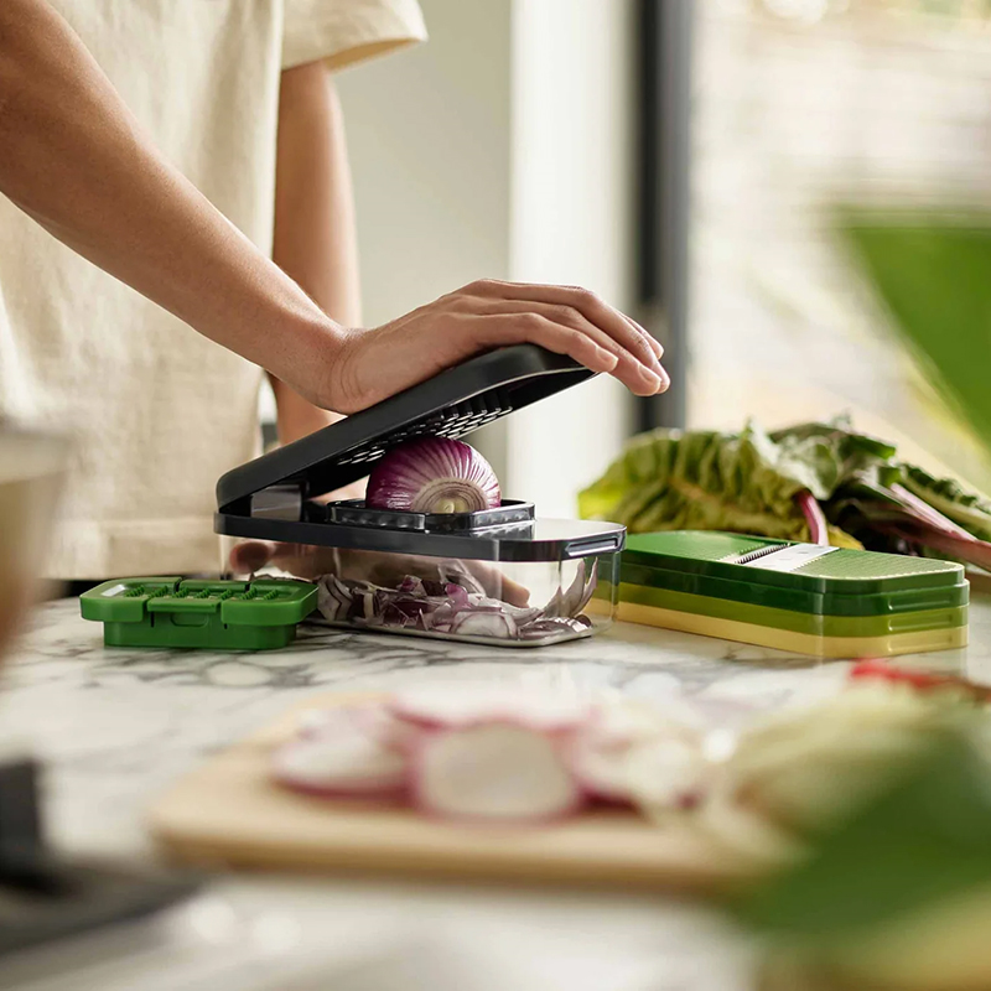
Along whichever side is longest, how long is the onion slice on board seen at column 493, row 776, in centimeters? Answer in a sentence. The estimate for the length of the onion slice on board seen at column 493, row 776 is 6.5 centimetres.
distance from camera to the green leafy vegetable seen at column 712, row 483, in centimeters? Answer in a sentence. From where the picture was taken, the green leafy vegetable seen at column 712, row 483 is about 133.7 centimetres away.
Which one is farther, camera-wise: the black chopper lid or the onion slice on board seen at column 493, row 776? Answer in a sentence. Between the black chopper lid and the onion slice on board seen at column 493, row 776, the greater distance from the camera belongs to the black chopper lid.
